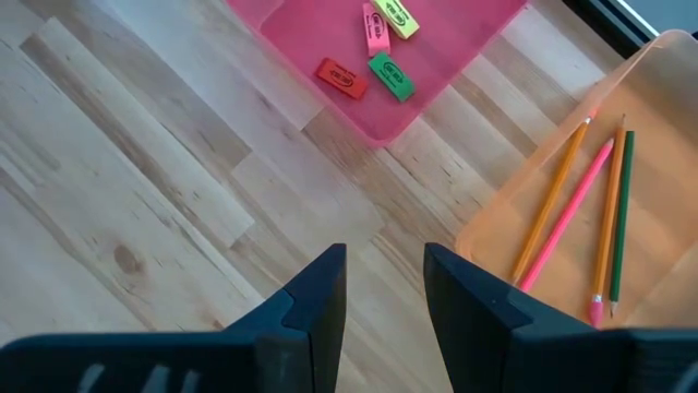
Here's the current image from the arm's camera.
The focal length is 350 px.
The orange bin at column 648, row 92 is where the pink bin at column 311, row 28 has to end up. Which way does it move, left or right? Answer: right
The dark green pencil at column 626, row 173 stays where it is. Does the pink bin at column 311, row 28 need to be moved left or right to reach it? Answer: right
To widen the gap from the pink bin at column 311, row 28, which vertical direction should the gripper move in the picture? Answer: down
The orange bin at column 648, row 92 doesn't move. Which direction in the frame, up or down, does the pink bin at column 311, row 28 have to travel to reach it? Answer: down
Judging by the image, which way, down or up, should the pink bin at column 311, row 28 go to reach the dark green pencil at column 626, row 173? Answer: down
Is a 10 cm forward movement of the gripper going to undershoot the orange bin at column 648, row 92 with the fingertips? Answer: yes
